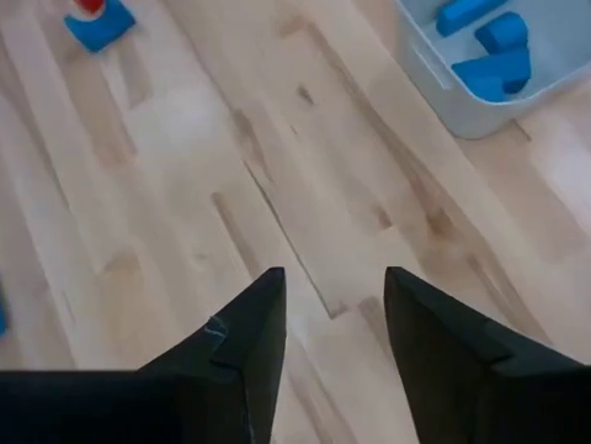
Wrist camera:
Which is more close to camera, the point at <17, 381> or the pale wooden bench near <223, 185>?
The point at <17, 381>.
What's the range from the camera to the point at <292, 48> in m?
About 0.405m.
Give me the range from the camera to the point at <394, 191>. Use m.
About 0.356m.
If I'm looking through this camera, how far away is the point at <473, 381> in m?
About 0.063m.
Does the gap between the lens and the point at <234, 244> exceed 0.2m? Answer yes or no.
Yes.
